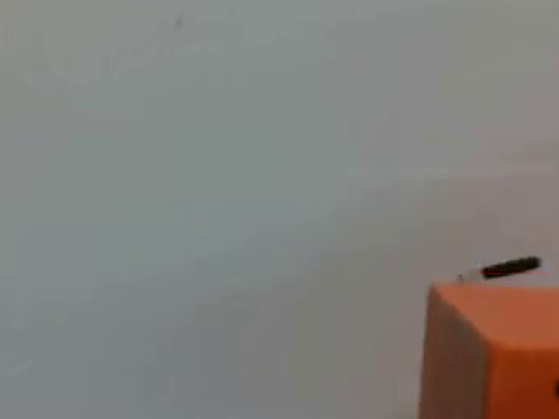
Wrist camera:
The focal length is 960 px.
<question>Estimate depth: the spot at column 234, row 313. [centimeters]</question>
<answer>It's roughly 15.8 centimeters from the lens.</answer>
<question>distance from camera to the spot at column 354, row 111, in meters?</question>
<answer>Approximately 0.155 meters.</answer>
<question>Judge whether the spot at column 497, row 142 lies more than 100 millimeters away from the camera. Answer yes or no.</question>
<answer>yes</answer>
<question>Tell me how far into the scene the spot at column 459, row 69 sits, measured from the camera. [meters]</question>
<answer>Maybe 0.154 meters.</answer>
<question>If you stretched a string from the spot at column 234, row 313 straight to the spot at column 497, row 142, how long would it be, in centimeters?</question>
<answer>approx 5.0 centimeters</answer>
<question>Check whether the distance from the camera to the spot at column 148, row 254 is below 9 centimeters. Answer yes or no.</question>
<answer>no</answer>
